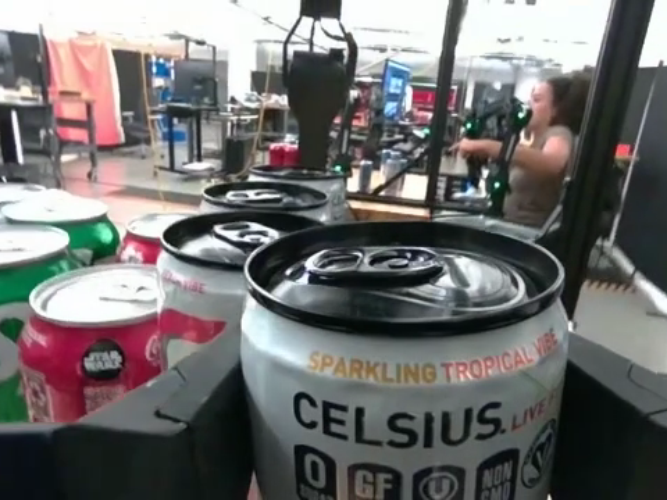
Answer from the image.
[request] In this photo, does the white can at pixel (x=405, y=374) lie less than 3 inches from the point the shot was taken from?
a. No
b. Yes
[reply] b
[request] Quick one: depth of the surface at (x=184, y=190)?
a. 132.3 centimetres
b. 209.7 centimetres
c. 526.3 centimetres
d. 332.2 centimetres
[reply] c
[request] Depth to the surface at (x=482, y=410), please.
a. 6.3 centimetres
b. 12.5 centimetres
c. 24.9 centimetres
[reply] a
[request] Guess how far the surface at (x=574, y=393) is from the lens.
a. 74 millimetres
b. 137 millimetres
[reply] a
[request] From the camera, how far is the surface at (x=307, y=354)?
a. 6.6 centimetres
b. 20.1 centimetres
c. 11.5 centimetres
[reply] a
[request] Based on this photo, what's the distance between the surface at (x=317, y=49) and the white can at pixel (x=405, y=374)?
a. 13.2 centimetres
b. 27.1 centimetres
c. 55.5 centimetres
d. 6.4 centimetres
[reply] c
